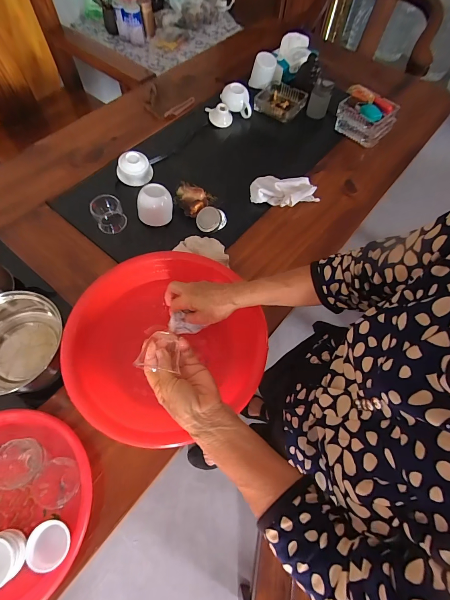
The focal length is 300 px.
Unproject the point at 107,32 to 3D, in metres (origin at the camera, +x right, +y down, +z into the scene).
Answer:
(-0.509, -1.164, 1.284)

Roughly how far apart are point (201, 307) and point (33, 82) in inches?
58.81

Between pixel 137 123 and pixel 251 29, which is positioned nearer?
pixel 137 123

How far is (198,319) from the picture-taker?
0.442 metres

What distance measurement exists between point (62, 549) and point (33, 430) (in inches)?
6.53

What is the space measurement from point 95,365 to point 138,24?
4.679ft

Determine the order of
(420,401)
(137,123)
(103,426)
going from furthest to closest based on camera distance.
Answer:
(137,123) → (103,426) → (420,401)

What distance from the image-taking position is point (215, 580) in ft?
3.126

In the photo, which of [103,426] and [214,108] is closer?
[103,426]

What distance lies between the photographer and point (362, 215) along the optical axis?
69.1cm

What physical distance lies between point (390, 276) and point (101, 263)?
1.705ft

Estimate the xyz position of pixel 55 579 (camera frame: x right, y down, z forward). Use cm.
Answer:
(-22.0, 36.4, 38.4)

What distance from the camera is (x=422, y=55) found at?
117.2cm

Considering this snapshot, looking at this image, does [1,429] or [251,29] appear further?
[251,29]

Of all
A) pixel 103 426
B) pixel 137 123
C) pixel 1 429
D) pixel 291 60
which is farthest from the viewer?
pixel 291 60

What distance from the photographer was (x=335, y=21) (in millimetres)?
2106

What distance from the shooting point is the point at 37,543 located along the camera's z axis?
39.0 centimetres

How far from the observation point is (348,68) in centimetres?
107.5

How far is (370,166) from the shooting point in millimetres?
798

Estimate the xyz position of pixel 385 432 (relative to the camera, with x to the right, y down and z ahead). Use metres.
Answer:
(0.140, 0.116, 0.258)

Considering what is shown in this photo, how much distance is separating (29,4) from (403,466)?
1.742 m

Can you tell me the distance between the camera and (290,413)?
0.417 meters

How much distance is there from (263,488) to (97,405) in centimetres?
25.4
